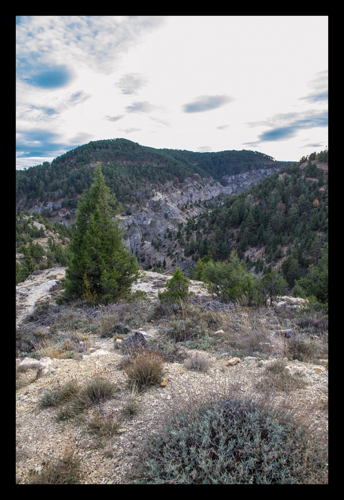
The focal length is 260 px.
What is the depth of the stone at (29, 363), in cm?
448.0
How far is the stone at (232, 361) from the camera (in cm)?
425.8
